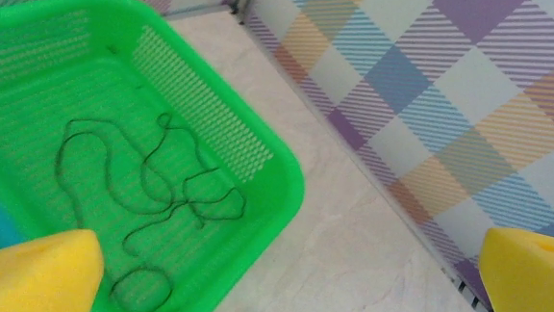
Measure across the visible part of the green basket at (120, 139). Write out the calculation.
Real size ≈ 26.7 cm
Edges: (22, 235), (203, 60)
Size in the image = √((203 − 22)² + (235 − 60)²) = 252 px
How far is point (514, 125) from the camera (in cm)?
53.3
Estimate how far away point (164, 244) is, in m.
0.425
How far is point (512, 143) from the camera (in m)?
0.542
